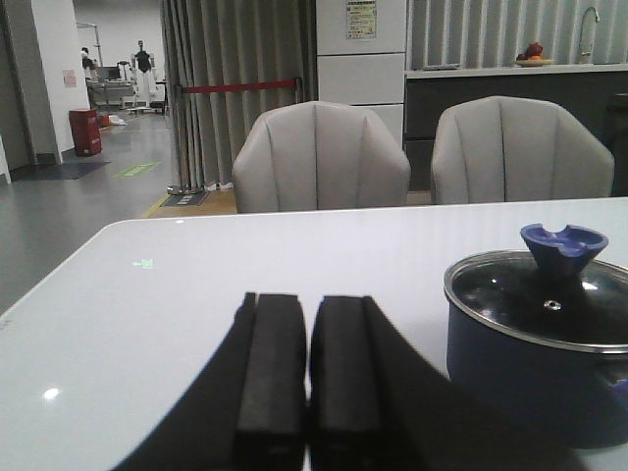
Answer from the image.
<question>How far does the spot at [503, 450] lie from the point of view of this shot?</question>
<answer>65 mm</answer>
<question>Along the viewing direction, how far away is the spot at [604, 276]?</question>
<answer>408 mm</answer>
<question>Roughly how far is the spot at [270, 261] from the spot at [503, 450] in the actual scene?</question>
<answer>639 mm</answer>
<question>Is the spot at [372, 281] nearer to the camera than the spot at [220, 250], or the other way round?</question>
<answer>the spot at [372, 281]</answer>
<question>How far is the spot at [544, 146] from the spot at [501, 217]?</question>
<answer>620 mm</answer>
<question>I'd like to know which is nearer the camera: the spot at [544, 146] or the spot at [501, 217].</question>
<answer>the spot at [501, 217]</answer>
